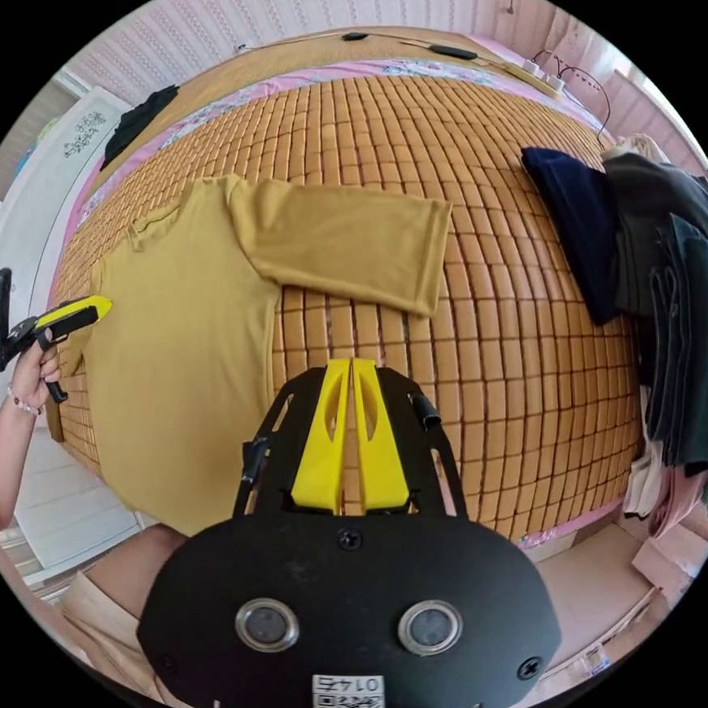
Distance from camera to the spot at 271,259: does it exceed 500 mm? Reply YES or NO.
NO
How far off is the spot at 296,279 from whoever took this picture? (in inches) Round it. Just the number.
9
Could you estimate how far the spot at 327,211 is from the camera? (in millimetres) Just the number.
226
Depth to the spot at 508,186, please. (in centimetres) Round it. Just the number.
21
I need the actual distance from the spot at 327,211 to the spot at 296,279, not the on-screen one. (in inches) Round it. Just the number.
4
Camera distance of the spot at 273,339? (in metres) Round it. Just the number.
0.22
